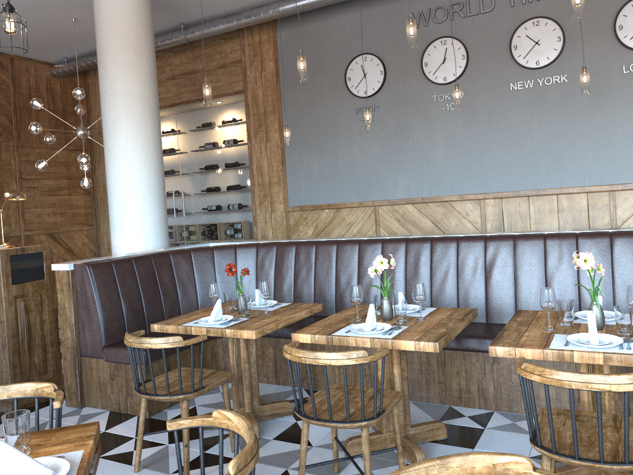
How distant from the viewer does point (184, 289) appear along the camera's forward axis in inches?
197

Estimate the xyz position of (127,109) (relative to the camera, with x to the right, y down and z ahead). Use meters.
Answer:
(-1.93, -1.07, 5.60)

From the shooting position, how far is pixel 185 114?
851 cm

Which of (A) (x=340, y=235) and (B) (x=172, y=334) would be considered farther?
(A) (x=340, y=235)

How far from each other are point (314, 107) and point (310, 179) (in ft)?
3.13

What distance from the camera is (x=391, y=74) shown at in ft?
22.3

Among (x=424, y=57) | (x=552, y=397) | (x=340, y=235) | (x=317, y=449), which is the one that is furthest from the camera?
(x=340, y=235)

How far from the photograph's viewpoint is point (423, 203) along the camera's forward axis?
669cm

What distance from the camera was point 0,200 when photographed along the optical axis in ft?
26.5

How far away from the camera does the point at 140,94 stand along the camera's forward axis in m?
5.65

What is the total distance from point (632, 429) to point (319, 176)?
5.47 m

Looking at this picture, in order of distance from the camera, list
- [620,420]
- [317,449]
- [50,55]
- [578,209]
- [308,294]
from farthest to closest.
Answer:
1. [50,55]
2. [578,209]
3. [308,294]
4. [317,449]
5. [620,420]

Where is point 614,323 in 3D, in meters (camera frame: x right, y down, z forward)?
(1.54, 0.56, 2.84)

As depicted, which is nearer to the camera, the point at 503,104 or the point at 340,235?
the point at 503,104

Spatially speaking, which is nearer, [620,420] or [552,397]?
[620,420]

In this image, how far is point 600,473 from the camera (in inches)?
107

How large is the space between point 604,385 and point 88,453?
1.73m

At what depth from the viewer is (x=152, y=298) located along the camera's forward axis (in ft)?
15.4

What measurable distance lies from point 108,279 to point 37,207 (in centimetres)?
506

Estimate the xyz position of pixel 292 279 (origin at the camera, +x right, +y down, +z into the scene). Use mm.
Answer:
(-217, 593, 4991)

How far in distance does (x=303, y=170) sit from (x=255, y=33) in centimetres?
209

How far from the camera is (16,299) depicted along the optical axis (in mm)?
4434

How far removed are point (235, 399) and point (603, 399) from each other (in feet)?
7.47
